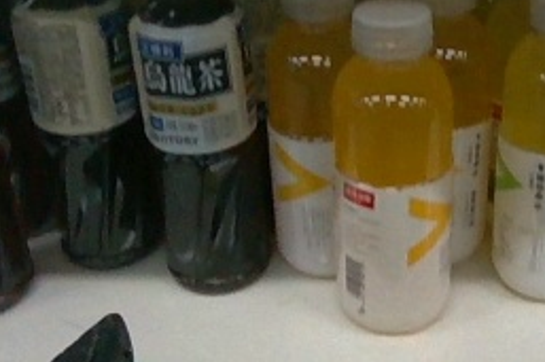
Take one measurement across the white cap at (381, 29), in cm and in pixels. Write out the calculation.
Real size ≈ 3.8 cm
Endpoints: (353, 29), (431, 29)
Apparent size = 431 − 353 = 78 px
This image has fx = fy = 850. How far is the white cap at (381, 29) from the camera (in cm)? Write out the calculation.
Depth = focal length × real size / apparent size = 850 × 3.8 / 78 = 41.4 cm
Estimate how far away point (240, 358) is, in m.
0.466
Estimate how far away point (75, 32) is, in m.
0.455
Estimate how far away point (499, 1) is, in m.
0.495
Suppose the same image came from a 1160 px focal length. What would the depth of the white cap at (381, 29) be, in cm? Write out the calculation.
Depth = focal length × real size / apparent size = 1160 × 3.8 / 78 = 56.5 cm
